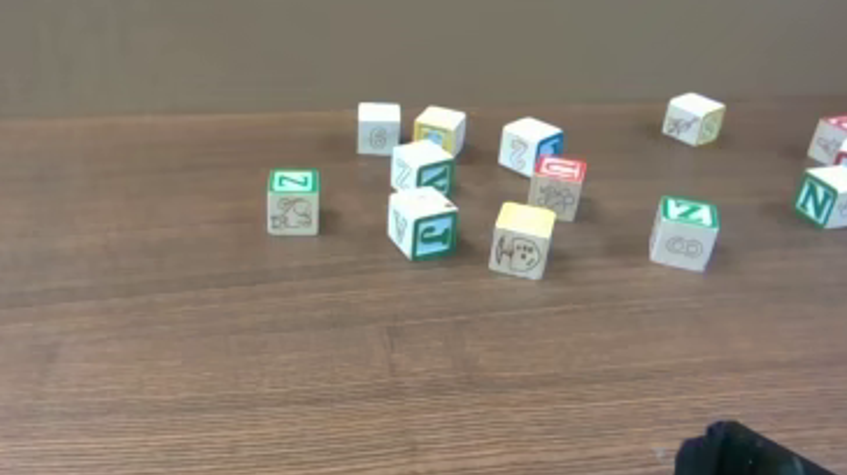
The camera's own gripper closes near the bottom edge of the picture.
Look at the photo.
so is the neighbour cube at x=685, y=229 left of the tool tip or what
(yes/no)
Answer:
no
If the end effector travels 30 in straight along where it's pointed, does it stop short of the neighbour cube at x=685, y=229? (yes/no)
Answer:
no
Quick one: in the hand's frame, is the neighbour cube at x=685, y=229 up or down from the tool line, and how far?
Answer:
down: 5.2 in
